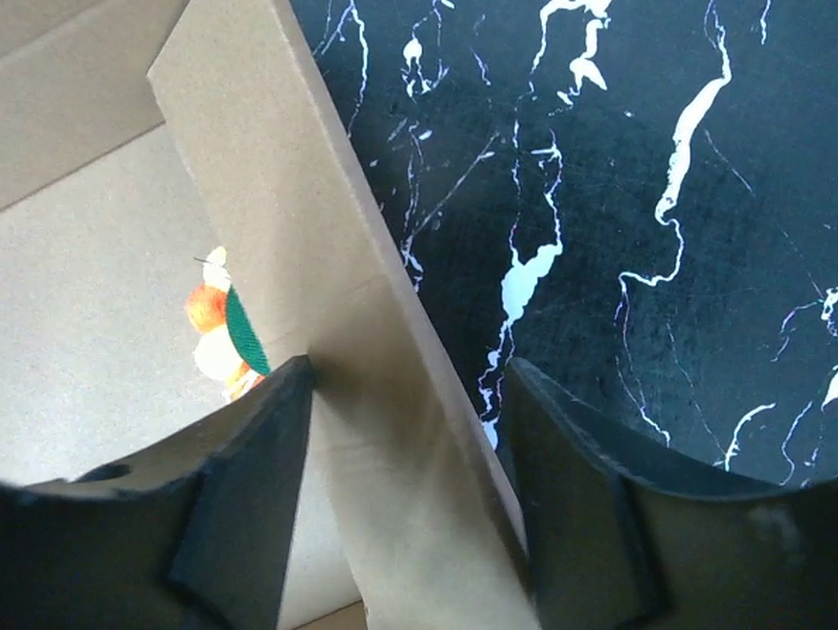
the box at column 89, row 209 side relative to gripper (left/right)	left
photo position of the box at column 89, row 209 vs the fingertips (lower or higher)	higher
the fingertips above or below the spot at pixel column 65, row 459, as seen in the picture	above
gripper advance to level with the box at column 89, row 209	0.067 meters
